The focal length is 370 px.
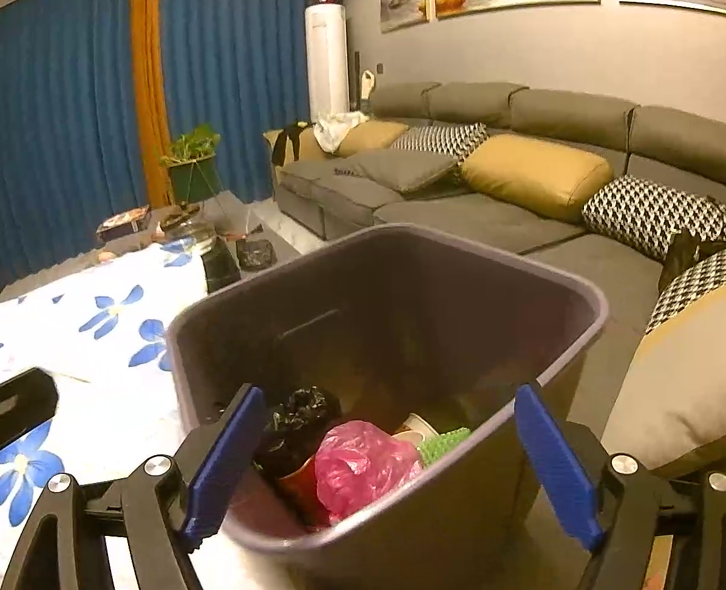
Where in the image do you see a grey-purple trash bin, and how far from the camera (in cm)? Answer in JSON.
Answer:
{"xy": [567, 284], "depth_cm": 20.6}

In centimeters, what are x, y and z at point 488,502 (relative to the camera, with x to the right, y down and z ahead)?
(6.5, 11.0, 16.9)

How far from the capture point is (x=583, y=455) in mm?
71

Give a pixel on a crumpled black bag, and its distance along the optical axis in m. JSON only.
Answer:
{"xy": [299, 407], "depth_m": 0.287}

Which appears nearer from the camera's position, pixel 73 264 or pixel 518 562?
pixel 518 562

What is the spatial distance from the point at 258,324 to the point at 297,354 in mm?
47

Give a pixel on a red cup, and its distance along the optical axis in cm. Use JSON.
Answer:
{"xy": [299, 488], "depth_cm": 24.8}

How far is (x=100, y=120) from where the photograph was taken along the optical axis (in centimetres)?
221.2

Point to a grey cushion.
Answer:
(712,369)

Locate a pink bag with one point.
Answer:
[366, 467]

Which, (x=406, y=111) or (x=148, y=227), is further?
(x=406, y=111)

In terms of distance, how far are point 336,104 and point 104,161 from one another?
201.4 cm

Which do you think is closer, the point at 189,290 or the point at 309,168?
the point at 189,290

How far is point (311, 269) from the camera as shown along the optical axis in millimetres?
321

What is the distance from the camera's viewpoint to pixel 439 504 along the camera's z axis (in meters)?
0.130

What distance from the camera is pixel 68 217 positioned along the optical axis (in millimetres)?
2356

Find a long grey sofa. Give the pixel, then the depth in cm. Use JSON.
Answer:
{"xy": [481, 212], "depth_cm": 135.2}

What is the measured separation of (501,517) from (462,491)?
0.100 metres

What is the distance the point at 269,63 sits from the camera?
8.976 ft

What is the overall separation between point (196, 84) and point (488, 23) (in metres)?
2.264

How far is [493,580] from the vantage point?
0.263 meters

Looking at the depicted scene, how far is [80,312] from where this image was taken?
14.42 inches

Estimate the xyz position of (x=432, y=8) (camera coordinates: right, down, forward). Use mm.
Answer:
(431, -1931, 1958)
